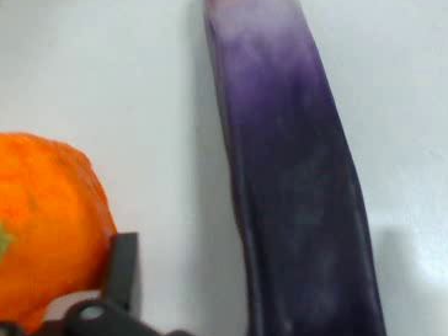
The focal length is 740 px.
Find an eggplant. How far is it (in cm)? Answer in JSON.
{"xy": [314, 303], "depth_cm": 19.9}
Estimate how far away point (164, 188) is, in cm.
22.5
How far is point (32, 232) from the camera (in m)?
0.18
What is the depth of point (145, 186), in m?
0.23
